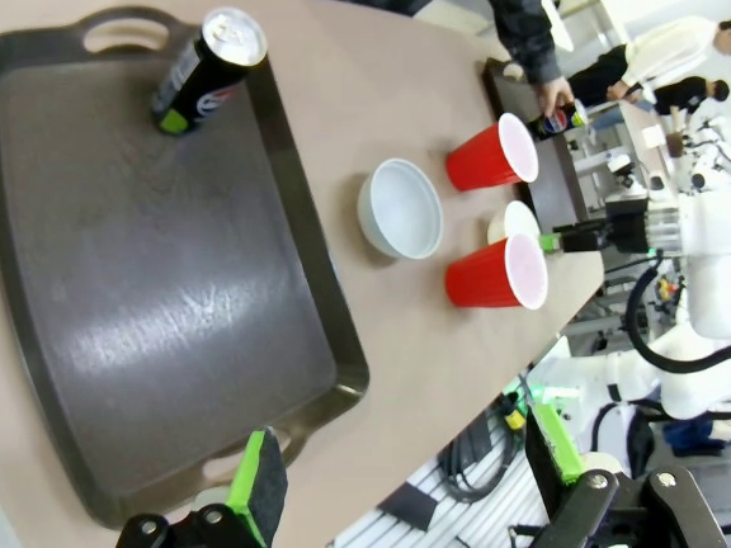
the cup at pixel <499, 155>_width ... 8.0 cm.
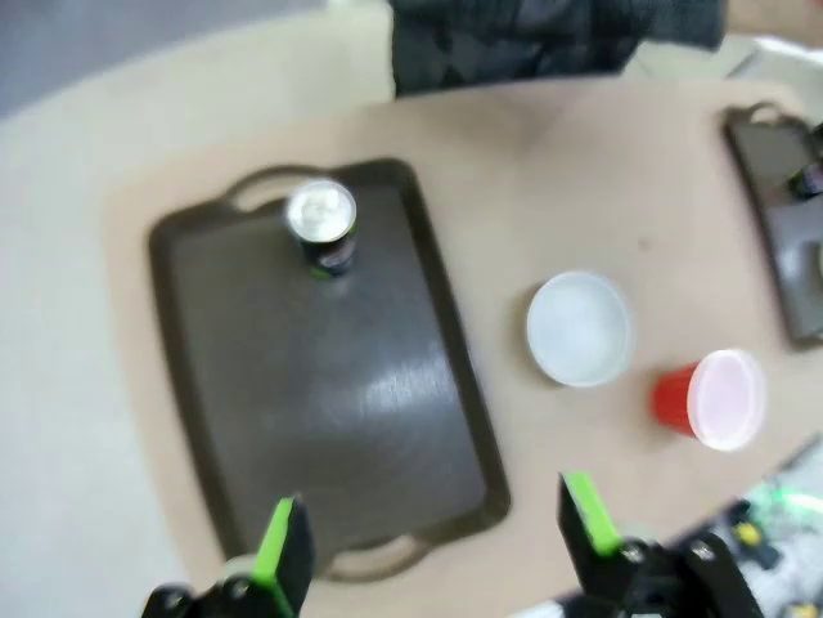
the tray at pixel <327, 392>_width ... 29.3 cm.
